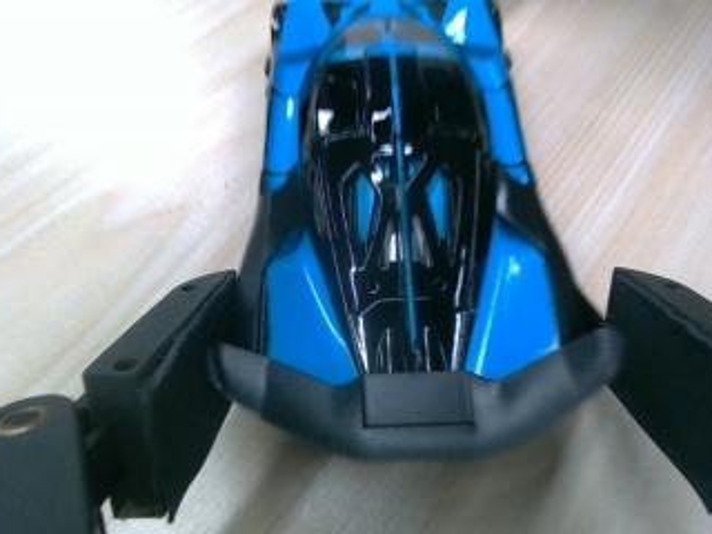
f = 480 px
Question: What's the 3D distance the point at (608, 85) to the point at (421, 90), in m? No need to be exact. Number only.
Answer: 0.09

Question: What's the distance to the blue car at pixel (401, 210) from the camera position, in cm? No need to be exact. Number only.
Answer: 9

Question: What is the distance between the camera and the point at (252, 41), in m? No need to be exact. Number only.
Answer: 0.17

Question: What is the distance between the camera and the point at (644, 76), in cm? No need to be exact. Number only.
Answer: 15

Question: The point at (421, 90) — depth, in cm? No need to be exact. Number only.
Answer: 11

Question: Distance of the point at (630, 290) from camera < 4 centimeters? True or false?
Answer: false

